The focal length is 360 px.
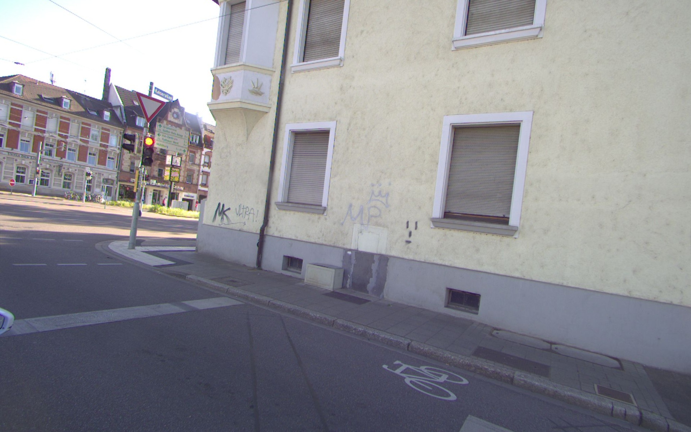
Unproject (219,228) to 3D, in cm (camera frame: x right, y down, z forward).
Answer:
(-358, 7, 994)

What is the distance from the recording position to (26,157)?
45.0 m

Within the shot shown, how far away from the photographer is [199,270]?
26.6 ft

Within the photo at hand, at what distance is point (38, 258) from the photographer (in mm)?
7390

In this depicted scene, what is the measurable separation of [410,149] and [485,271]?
2.68 m

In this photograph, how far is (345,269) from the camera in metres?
7.71

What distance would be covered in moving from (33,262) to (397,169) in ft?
24.2

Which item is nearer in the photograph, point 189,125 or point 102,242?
point 102,242

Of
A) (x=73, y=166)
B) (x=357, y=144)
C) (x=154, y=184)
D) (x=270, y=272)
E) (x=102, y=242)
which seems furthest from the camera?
(x=154, y=184)

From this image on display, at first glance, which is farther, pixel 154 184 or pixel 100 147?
pixel 154 184

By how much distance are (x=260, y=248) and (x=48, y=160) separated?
53969 mm

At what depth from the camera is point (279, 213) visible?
8.89 metres

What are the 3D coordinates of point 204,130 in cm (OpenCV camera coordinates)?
(-2749, -1764, 6857)

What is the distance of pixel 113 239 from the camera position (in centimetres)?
1207

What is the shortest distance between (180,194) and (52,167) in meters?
18.6

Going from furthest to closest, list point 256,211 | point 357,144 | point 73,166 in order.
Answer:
point 73,166, point 256,211, point 357,144

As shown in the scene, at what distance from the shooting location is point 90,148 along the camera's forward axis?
50.9m

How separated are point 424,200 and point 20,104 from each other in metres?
57.9

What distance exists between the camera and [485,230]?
6263 millimetres

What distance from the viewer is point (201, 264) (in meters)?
8.91

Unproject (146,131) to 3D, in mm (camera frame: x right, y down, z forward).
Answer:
(-32246, -14470, 56985)

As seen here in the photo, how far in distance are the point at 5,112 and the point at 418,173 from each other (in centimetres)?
5746

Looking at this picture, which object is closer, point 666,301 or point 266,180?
point 666,301
